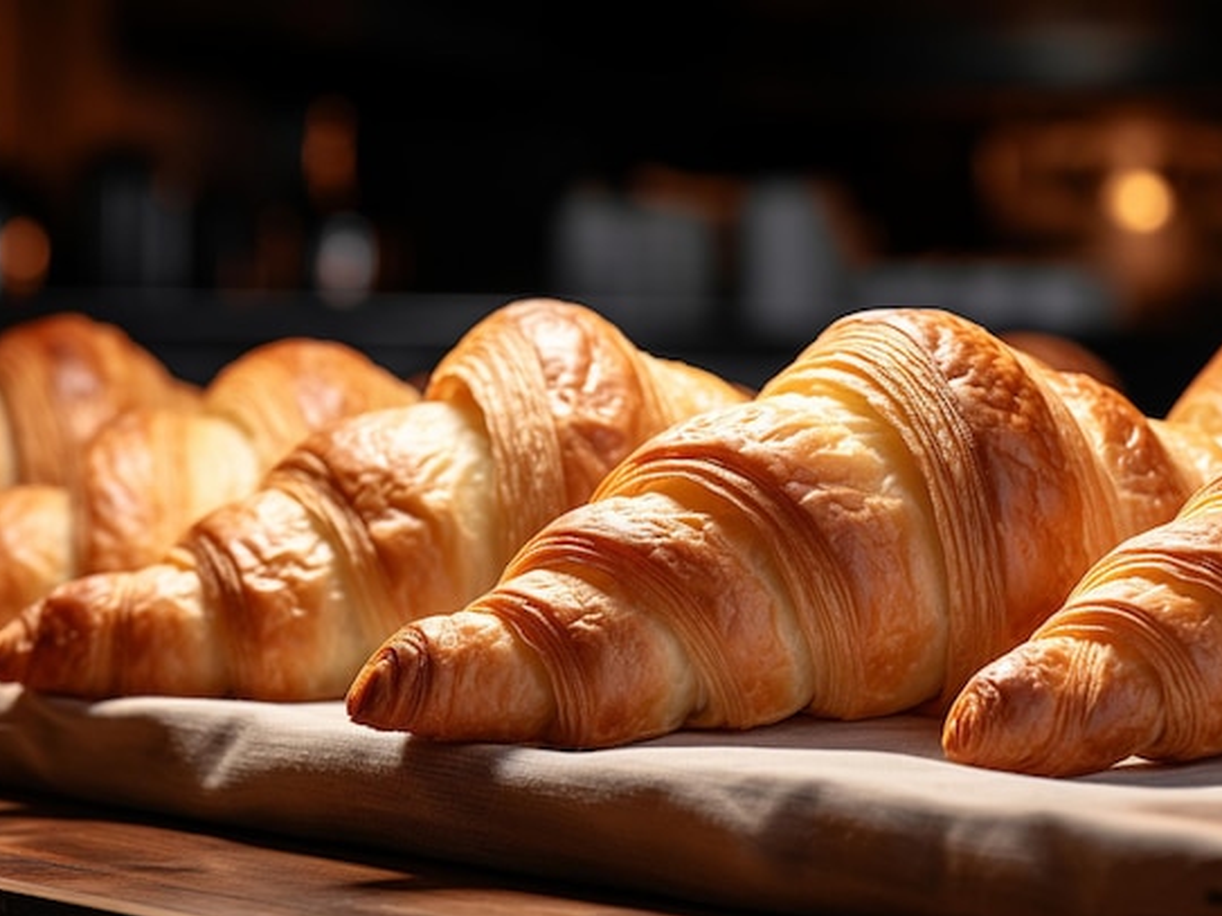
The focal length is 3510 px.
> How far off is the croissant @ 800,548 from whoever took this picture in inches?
21.9 inches from the camera.
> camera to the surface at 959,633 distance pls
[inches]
Roughly 22.0 inches.
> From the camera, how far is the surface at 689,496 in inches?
Looks like 22.2 inches.
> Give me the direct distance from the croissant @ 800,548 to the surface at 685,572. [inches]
Somewhere around 0.7 inches.
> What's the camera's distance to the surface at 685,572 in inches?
Close to 21.8 inches.
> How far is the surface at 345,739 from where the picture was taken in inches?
Roughly 22.6 inches.
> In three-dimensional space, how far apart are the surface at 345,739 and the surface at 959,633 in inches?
Approximately 4.0 inches.
